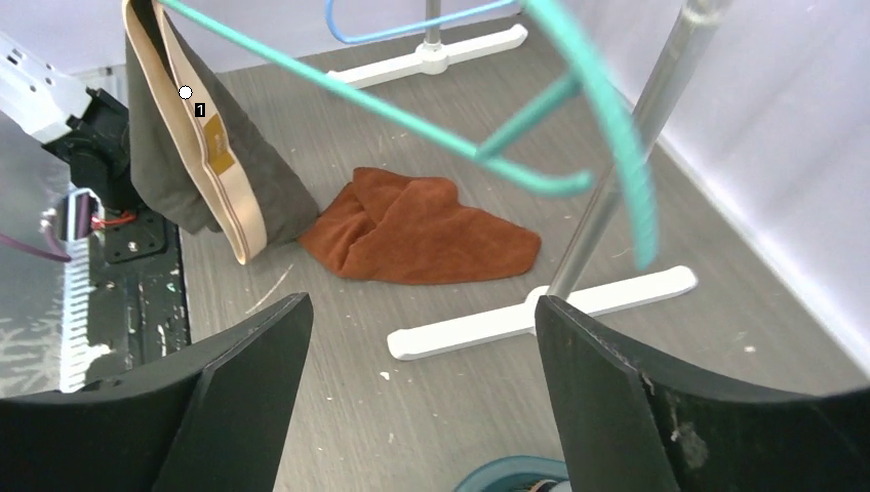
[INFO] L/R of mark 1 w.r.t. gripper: left
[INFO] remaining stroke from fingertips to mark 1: 24 cm
